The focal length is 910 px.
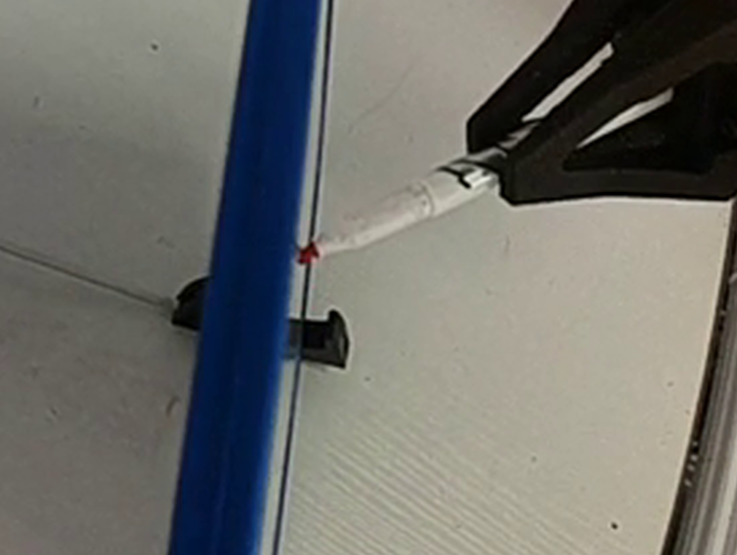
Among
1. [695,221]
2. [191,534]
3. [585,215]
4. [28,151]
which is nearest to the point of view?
[191,534]

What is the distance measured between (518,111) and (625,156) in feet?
0.107

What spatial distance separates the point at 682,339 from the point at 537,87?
1.108 feet

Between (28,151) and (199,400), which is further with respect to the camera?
(28,151)

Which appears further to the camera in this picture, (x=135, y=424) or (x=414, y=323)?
(x=414, y=323)

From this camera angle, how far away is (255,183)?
0.205 ft

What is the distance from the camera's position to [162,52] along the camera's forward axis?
42.6 centimetres

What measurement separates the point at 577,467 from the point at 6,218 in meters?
0.289

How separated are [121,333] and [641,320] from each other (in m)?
0.295

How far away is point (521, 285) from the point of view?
1.543ft

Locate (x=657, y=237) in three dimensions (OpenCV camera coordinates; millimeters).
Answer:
(179, -22, 547)

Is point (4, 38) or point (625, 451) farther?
point (625, 451)

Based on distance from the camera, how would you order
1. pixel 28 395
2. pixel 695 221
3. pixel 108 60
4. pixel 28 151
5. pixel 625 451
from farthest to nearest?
1. pixel 695 221
2. pixel 625 451
3. pixel 108 60
4. pixel 28 151
5. pixel 28 395

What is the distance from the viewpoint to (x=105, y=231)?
0.368 meters

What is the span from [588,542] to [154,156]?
27.2 cm

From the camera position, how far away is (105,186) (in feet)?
1.239

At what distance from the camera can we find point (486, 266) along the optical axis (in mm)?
464

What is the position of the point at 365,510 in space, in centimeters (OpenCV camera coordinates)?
(0.0, 9.6, 37.1)

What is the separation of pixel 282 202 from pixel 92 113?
35.4 cm

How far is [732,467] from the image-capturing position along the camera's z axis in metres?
0.476

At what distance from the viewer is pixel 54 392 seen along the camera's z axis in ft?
1.077

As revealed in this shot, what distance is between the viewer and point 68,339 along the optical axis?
0.340 metres

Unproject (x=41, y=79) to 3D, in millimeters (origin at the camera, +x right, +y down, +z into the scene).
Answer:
(-146, -89, 385)
